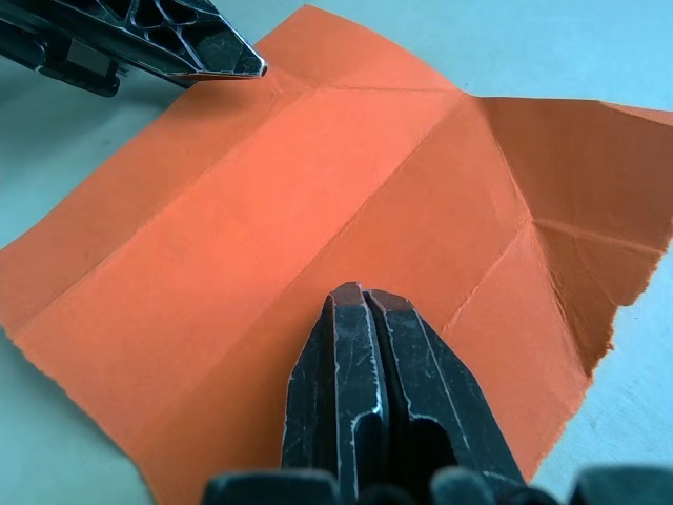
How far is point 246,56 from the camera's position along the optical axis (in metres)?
0.124

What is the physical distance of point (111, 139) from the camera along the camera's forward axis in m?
0.147

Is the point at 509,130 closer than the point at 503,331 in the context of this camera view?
No

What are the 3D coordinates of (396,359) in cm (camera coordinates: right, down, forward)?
(1.0, 1.8, 6.7)

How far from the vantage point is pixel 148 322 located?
0.353 ft

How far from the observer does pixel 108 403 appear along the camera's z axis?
0.097m

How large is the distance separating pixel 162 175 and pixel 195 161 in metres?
0.012

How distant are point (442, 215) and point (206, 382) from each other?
79 millimetres

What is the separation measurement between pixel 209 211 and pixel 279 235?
2.4cm

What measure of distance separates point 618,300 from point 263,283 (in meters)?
0.090

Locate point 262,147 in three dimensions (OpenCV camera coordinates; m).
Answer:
(-0.025, -0.034, 0.137)

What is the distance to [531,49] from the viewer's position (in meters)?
0.161

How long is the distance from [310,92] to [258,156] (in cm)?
3.4

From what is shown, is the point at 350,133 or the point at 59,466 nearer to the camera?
the point at 59,466

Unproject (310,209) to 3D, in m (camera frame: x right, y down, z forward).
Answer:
(-0.008, -0.012, 0.126)

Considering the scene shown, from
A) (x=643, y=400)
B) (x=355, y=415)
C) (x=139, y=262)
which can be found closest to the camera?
(x=355, y=415)

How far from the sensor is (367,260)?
4.61 inches

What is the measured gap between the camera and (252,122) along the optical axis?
143 millimetres

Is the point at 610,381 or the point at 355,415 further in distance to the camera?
the point at 610,381

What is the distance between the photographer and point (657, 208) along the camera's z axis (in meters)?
0.099

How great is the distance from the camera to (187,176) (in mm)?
134

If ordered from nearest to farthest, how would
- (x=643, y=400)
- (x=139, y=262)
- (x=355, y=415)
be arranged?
(x=355, y=415) → (x=643, y=400) → (x=139, y=262)

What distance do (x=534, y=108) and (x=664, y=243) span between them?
0.056 meters
